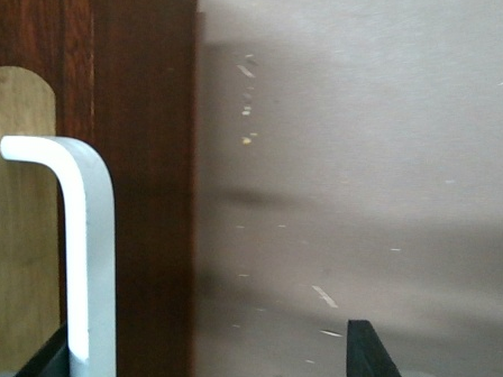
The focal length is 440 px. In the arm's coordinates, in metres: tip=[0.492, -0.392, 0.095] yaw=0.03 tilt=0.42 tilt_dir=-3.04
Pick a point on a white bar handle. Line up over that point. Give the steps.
White bar handle: at (73, 161)
Where the gripper would land: (302, 255)
Error right in the image ≈ -0.022 m
Error up in the image ≈ 0.071 m
Image right, in the arm's axes = (cos(yaw), sin(yaw)) = (cos(0.03), sin(0.03)) = (1.000, 0.030)
Image up, in the arm's axes = (-sin(yaw), cos(yaw)) = (-0.030, 1.000)
Move = error right · image right + error up · image up = -0.022 · (1.000, 0.030) + 0.071 · (-0.030, 1.000) = (-0.024, 0.070) m
Target = tip + move = (0.492, -0.392) + (-0.024, 0.070) = (0.468, -0.322) m
Length of the move = √((-0.024)² + 0.070²) = 0.074 m
Lined up already (within 0.02 m)? 0.074 ≥ 0.02, so no
